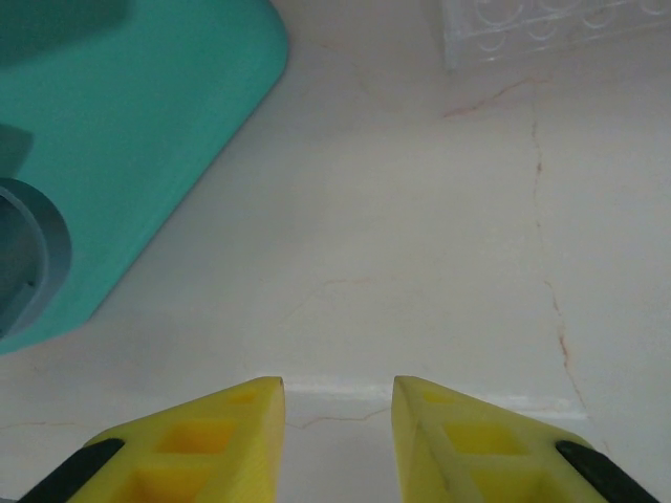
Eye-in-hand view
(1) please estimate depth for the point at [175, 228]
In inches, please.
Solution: 8.4 inches.
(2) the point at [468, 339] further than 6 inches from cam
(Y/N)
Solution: Y.
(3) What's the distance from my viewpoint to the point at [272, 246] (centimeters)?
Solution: 20.0 centimeters.
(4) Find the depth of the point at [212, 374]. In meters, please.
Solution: 0.214 meters.
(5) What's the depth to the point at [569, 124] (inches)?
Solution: 6.4 inches.
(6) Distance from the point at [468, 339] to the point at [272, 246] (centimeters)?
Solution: 9.9 centimeters.
